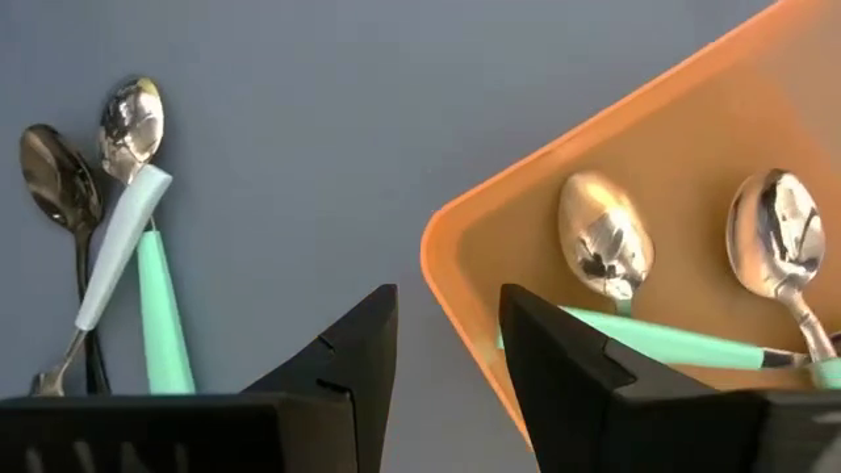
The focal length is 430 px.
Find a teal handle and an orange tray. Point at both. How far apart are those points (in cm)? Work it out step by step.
Teal handle: pixel (167, 369), depth ≈ 20.8 cm
Orange tray: pixel (733, 117), depth ≈ 19.5 cm
Gap in the image plane ≈ 29.3 cm
Depth gap = 20.8 − 19.5 = 1.3 cm
Distance = √(gap in the image plane² + depth gap²) = √(29.3² + 1.3²) = 29.3 cm
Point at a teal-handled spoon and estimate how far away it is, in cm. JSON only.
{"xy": [133, 113], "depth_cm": 21.6}
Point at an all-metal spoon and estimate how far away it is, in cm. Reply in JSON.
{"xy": [57, 171], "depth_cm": 21.1}
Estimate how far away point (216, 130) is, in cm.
22.1
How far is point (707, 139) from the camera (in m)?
0.196
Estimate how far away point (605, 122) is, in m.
0.197
